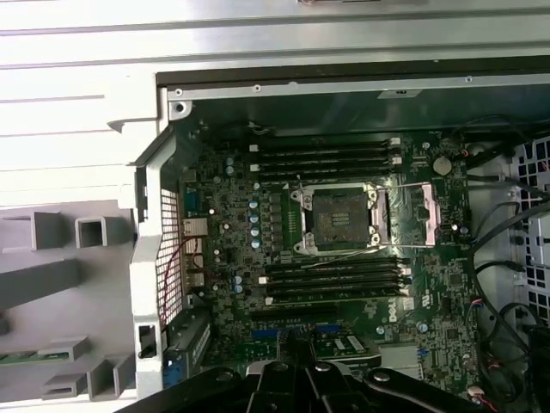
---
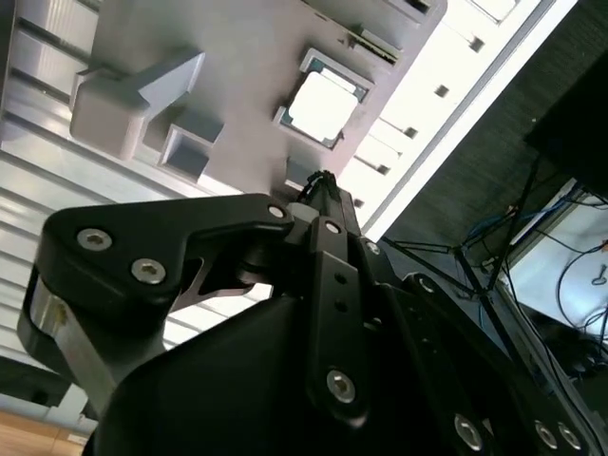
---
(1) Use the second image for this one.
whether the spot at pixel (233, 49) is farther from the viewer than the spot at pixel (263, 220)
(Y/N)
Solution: Y
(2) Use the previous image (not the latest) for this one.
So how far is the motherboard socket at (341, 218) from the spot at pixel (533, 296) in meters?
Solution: Measured in 3D, the distance from the motherboard socket at (341, 218) to the spot at pixel (533, 296) is 0.226 metres.
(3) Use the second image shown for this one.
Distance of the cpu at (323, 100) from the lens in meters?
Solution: The cpu at (323, 100) appears at a camera distance of 0.282 metres.
